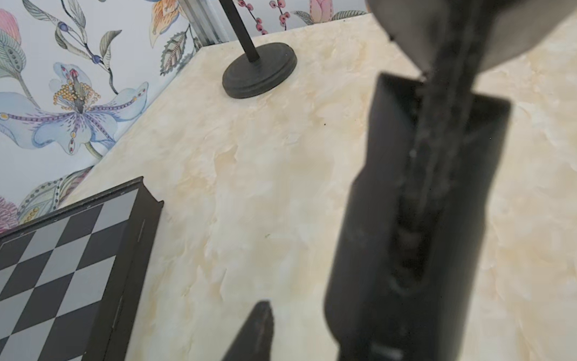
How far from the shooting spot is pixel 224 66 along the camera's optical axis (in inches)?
23.28

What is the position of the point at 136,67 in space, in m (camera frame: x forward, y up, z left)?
(0.620, 0.179, 0.247)

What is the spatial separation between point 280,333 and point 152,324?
4.39 inches

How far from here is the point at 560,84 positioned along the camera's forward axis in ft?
0.962

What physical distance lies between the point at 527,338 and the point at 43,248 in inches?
15.28

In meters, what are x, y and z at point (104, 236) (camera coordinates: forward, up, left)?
(0.350, -0.041, 0.155)

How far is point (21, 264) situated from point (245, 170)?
7.99 inches

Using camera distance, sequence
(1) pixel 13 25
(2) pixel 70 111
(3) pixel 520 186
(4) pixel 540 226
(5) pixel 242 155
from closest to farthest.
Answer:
(4) pixel 540 226 < (3) pixel 520 186 < (5) pixel 242 155 < (1) pixel 13 25 < (2) pixel 70 111

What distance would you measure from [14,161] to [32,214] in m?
0.065

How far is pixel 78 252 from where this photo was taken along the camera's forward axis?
0.348m

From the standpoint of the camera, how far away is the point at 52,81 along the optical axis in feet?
1.678

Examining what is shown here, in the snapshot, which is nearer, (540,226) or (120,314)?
(540,226)

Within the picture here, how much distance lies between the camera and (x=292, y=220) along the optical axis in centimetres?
32.6

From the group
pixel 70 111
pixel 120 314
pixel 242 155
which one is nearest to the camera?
pixel 120 314

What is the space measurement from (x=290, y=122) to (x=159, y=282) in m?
0.195

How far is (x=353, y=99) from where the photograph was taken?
402 mm

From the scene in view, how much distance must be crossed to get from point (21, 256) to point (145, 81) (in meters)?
0.339

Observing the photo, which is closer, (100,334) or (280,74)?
(100,334)

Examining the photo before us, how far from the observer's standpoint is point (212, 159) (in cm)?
43.1

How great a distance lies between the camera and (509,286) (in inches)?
8.69

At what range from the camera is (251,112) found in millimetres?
468

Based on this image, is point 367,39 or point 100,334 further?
point 367,39

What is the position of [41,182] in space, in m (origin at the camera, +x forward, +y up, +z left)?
(0.509, 0.003, 0.305)
